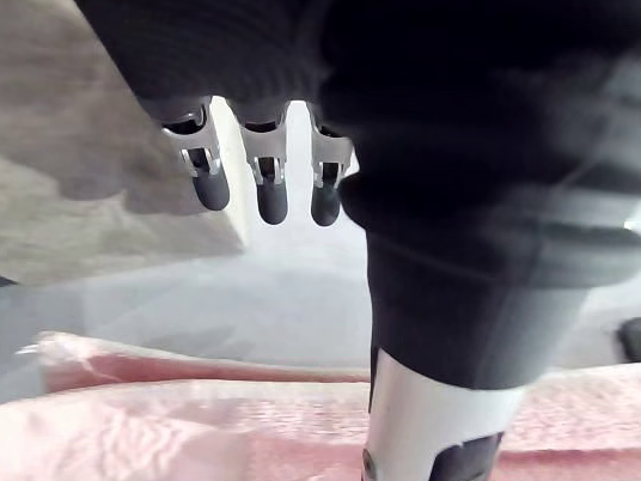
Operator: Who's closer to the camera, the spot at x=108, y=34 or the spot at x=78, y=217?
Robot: I'd say the spot at x=108, y=34.
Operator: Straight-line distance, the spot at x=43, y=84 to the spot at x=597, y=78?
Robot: About 12.5 cm apart.
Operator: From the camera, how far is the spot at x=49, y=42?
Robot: Approximately 9.5 cm.
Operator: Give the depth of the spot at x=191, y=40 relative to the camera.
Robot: I'd say 6.7 cm.
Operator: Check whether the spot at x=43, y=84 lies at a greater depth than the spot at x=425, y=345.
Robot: yes
